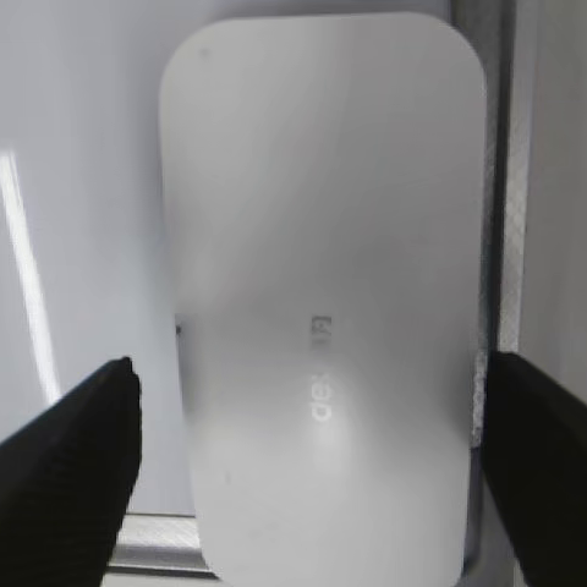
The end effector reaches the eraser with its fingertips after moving 0 cm right, 2 cm up and 1 cm forward.
